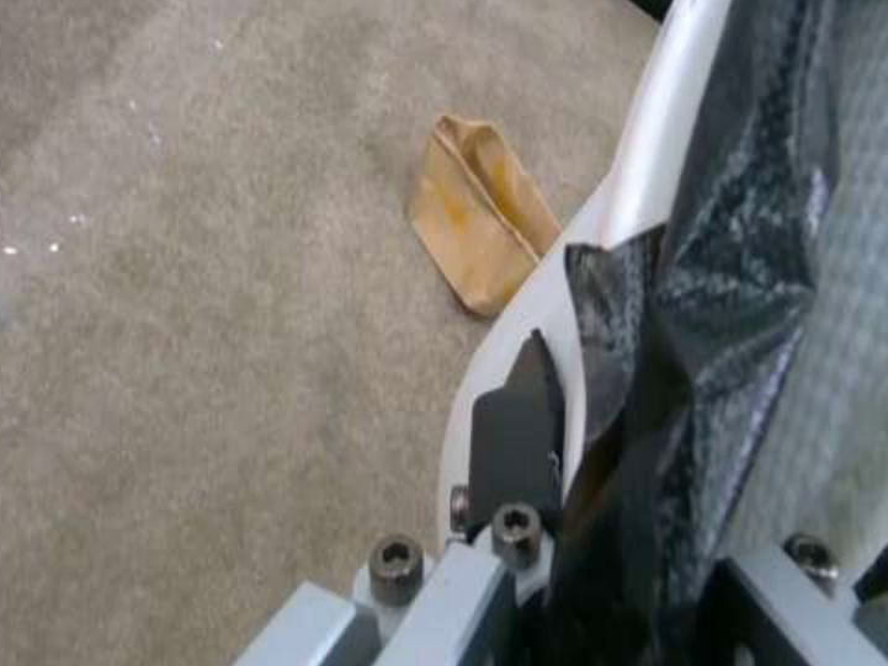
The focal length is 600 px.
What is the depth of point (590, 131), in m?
0.876
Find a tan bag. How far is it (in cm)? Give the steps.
Pixel: (474, 228)
Edge pixels: (422, 244), (531, 177)
Span in the image = sqrt((531 - 422)**2 + (244 - 177)**2) = 128 px
Actual span ~ 12.6 cm
Distance from the camera = focal length * actual span / span in the image = 600 * 12.6 / 128 = 59.1 cm
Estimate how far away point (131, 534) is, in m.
0.385
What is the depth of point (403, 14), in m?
0.784
